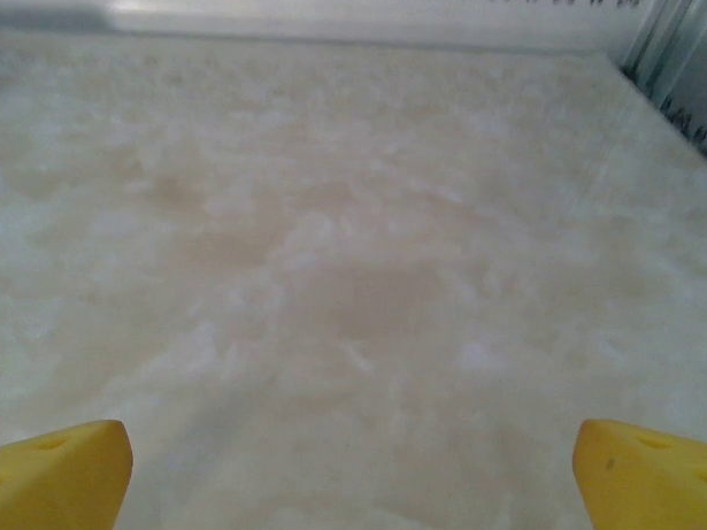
Determine whether pixel (684,483) is positioned at a distance of less than 0.1 metres from the camera.
(a) Yes (b) No

(a)

Determine whether pixel (89,519) is positioned at a distance of less than 0.18 metres from the camera.
(a) Yes (b) No

(a)

Determine whether pixel (161,177) is positioned at a distance of less than 0.5 metres from the camera.
(a) No (b) Yes

(b)

Determine whether pixel (104,225) is positioned at a distance of less than 0.1 metres from the camera.
(a) No (b) Yes

(a)

Determine whether pixel (360,268) is positioned at a distance of less than 0.4 metres from the camera.
(a) Yes (b) No

(a)

